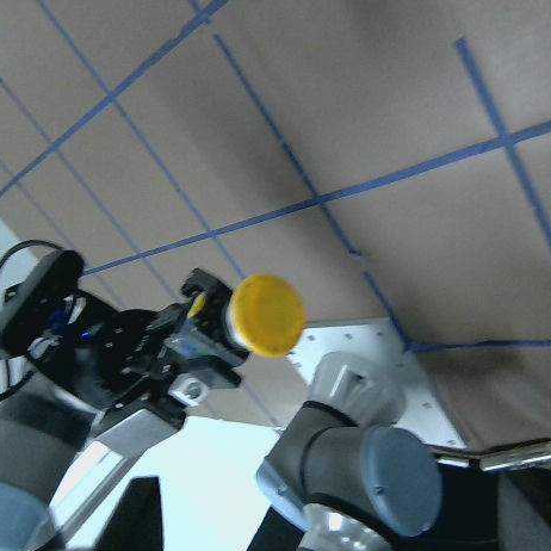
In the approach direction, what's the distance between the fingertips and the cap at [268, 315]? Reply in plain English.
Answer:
Counting only the direction the gripper points, the cap at [268, 315] is ahead of the jaw tips by 18.7cm.
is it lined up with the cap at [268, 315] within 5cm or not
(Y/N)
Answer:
Y
